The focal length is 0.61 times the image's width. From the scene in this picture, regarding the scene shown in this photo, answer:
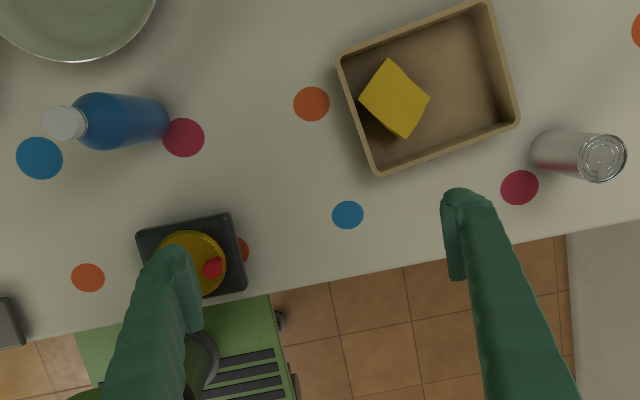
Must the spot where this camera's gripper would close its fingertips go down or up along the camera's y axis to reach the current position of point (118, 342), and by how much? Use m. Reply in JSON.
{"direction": "down", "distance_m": 0.021}

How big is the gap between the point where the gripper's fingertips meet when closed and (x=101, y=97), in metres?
0.358

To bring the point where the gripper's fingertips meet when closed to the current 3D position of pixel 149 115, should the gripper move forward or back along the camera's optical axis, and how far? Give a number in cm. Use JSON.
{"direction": "forward", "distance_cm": 29.8}

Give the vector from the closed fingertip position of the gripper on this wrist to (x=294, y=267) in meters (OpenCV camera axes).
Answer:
(-0.042, 0.085, 0.434)

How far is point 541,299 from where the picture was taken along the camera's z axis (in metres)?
1.619

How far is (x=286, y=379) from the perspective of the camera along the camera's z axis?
3.543ft

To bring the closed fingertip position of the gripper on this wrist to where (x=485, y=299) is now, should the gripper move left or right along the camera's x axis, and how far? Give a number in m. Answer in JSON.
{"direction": "right", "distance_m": 0.050}

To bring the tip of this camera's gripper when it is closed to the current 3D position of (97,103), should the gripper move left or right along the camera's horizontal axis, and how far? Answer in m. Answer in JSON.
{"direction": "left", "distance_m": 0.245}

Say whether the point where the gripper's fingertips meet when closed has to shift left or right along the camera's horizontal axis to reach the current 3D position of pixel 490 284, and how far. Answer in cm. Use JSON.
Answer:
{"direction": "right", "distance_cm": 5.5}

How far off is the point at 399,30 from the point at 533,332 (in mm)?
521

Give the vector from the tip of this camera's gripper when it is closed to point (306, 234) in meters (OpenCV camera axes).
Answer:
(-0.021, 0.028, 0.422)

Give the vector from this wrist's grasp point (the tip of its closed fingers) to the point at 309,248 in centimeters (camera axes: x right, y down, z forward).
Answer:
(-1.7, 5.2, 42.8)

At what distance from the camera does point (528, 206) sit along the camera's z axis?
655 mm

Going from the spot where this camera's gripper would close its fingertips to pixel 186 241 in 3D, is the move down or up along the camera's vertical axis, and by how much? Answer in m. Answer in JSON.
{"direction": "down", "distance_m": 0.034}

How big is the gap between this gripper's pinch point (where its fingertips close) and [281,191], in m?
0.412

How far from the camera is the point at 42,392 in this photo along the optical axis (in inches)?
64.72

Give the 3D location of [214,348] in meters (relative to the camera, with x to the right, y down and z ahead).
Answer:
(-0.276, 0.389, 1.042)

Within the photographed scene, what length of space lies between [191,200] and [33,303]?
0.325 meters

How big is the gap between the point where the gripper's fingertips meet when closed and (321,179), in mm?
408

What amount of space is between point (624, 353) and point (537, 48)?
1.284m
